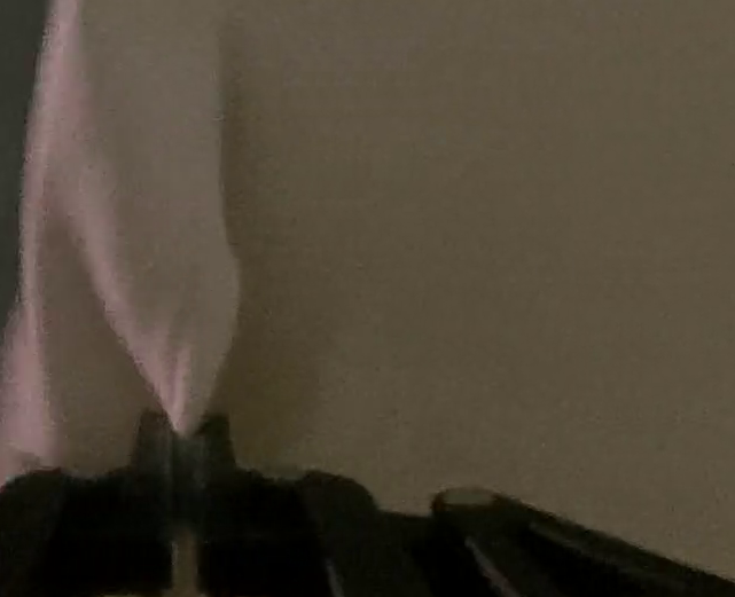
Depth estimate for the spot at (517, 535), please. In inches, please. Answer: About 3.5in
What's the range from the camera to the spot at (95, 382) in inches? Answer: About 5.7in
Roughly how much farther back than the spot at (32, 550) is the spot at (90, 446) in inches? Answer: About 2.6in
How much distance lies between the spot at (517, 535) and the spot at (32, 550), point to point in inches? Answer: About 2.0in
Estimate the true distance between the spot at (95, 382) and the spot at (90, 446). In inches, please. Answer: About 0.5in
